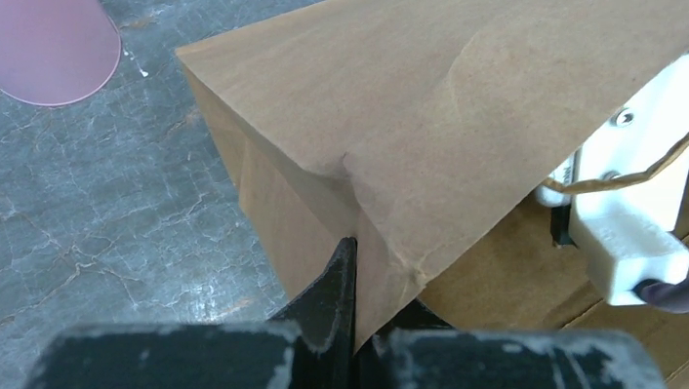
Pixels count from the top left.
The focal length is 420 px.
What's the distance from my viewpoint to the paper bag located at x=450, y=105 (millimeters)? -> 130
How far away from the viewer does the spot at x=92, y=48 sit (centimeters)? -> 33.5
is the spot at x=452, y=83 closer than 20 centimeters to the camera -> Yep
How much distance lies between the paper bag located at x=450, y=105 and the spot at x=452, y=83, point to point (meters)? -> 0.009
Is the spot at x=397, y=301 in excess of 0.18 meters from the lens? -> Nope
